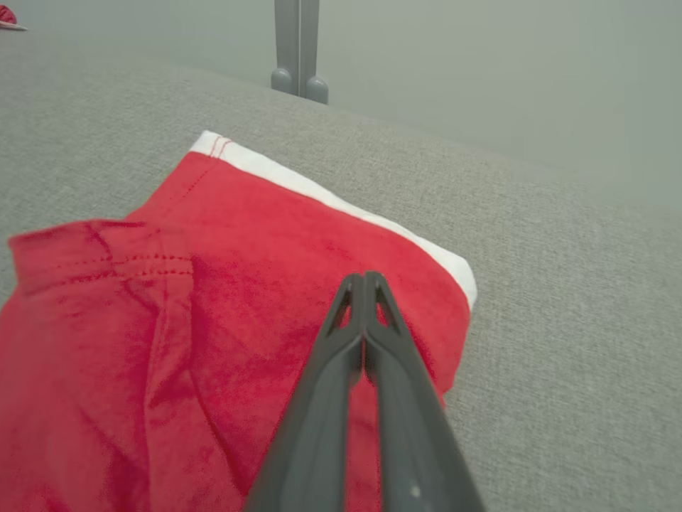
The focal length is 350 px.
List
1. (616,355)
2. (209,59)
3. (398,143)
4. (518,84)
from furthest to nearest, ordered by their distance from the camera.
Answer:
(209,59), (518,84), (398,143), (616,355)

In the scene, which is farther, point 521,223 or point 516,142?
point 516,142

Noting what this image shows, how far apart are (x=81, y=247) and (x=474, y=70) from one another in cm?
59.0

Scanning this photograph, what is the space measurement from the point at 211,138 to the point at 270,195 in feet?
0.16

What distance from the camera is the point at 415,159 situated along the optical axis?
0.27 metres

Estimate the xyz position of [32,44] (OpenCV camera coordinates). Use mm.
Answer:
(-298, -204, 332)

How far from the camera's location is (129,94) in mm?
279

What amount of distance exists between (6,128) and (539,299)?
14.12 inches

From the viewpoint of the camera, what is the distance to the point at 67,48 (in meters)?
0.33

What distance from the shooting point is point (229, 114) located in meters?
0.28

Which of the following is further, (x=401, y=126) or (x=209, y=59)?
(x=209, y=59)

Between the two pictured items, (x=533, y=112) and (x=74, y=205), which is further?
(x=533, y=112)

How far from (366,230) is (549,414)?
11.8 cm

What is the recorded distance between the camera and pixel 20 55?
310mm

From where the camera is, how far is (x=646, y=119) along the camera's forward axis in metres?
0.51

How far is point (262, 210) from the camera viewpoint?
150 mm

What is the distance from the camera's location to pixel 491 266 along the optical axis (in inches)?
8.17

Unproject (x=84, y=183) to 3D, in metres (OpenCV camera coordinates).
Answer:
(-0.150, -0.043, 0.207)

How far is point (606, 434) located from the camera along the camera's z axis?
0.502ft

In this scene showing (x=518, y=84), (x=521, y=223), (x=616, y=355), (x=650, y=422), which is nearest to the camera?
(x=650, y=422)

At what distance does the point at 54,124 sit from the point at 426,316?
0.28 meters

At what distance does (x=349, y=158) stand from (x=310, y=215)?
12.5cm

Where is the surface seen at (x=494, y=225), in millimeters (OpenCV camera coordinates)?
(103, -21, 232)
